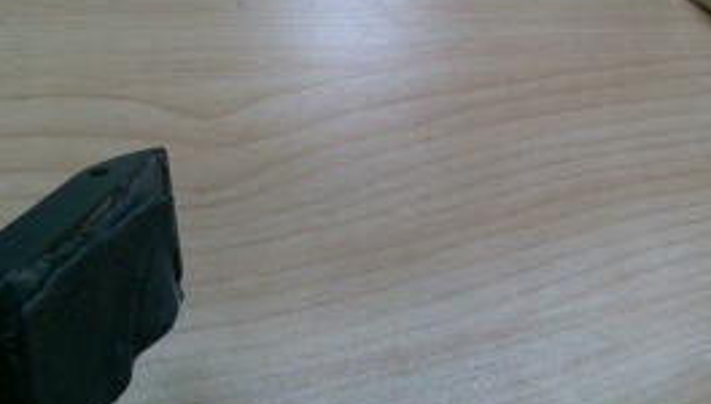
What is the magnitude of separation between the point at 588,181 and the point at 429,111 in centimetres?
4.9

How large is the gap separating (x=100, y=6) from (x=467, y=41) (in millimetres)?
116

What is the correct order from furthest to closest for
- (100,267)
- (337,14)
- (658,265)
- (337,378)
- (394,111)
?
1. (337,14)
2. (394,111)
3. (658,265)
4. (337,378)
5. (100,267)

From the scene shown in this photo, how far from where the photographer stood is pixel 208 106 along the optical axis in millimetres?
161

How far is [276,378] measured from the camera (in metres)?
0.119

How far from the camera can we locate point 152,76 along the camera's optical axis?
0.165m

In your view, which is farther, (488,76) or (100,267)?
(488,76)

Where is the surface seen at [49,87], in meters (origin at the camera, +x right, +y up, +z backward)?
(-0.081, 0.031, -0.159)

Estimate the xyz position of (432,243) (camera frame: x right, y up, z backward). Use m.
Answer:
(0.019, -0.010, -0.141)

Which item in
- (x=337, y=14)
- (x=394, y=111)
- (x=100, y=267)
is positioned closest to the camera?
(x=100, y=267)

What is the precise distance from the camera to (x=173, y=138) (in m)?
0.153

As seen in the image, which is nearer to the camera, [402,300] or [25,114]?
[402,300]

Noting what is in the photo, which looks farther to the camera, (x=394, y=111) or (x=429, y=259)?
(x=394, y=111)

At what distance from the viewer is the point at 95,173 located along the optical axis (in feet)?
0.276

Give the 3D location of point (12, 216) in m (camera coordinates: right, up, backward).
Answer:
(-0.075, -0.003, -0.134)

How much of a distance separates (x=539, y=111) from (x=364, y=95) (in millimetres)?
54

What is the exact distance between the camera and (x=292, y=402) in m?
0.116

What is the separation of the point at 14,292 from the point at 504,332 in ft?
0.320

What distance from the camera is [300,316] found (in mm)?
127

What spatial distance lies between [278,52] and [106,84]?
49 mm

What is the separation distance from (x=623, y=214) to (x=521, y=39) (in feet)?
0.248

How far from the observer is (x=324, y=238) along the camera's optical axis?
139mm

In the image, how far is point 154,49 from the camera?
0.172 metres
